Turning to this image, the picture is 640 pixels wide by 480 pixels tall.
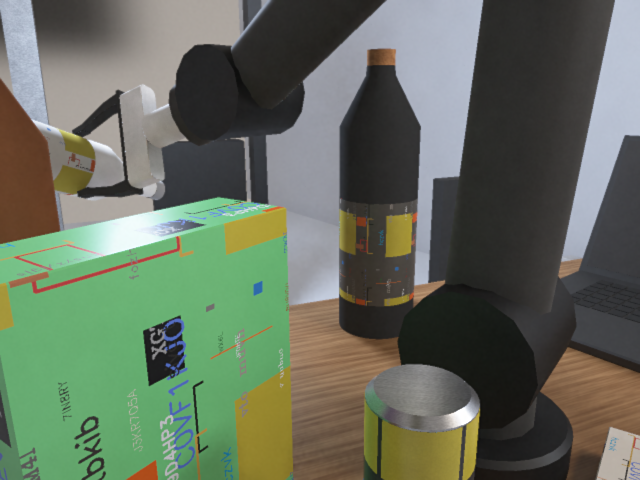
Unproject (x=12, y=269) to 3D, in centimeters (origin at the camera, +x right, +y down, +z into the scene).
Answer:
(-11.5, 1.1, 19.7)

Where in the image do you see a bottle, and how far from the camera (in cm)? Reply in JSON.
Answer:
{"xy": [378, 203], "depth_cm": 55.2}

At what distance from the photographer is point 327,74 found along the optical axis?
13.218 feet

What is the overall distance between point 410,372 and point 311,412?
22.2cm

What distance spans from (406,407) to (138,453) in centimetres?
12.4

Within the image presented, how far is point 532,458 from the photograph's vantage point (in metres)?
0.35

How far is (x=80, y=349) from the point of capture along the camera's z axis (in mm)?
210

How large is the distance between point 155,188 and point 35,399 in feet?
2.04

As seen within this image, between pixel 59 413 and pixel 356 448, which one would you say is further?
pixel 356 448

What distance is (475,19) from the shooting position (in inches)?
114.53

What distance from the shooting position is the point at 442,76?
3.15 m

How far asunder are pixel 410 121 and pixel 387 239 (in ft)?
0.41

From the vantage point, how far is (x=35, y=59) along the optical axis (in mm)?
2897

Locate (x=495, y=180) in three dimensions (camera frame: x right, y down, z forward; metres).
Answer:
(0.107, -0.036, 0.320)

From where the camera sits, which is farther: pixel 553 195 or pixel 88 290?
pixel 553 195

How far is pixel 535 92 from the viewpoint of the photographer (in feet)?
0.97

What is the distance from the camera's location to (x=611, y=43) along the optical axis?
236.8 centimetres

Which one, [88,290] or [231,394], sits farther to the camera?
[231,394]
